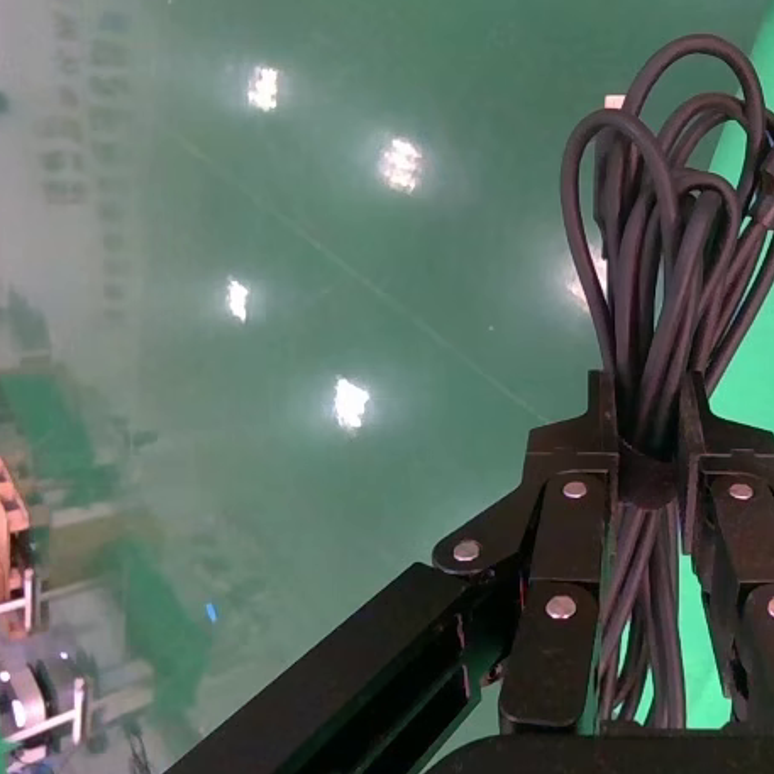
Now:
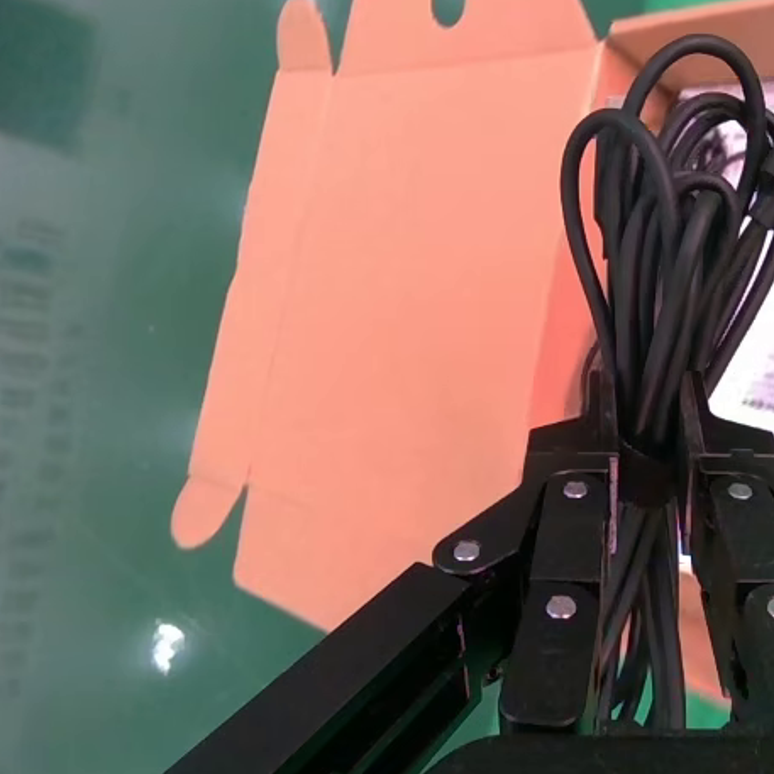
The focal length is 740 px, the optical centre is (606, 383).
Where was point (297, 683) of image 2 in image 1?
on the gripper
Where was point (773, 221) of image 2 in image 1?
on the gripper
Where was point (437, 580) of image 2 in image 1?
on the gripper
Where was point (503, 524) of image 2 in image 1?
on the gripper
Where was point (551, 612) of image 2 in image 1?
on the gripper
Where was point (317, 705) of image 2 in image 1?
on the gripper
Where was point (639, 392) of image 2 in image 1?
on the gripper
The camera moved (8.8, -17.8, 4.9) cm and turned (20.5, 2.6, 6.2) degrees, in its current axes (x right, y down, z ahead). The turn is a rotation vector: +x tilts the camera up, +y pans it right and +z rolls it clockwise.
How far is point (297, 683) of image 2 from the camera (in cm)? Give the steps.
In image 1: it moves with the camera, so can't triangulate
Estimated depth ≈ 8.4 cm
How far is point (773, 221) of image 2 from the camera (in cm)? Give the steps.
In image 1: it moves with the camera, so can't triangulate
Estimated depth ≈ 15.3 cm
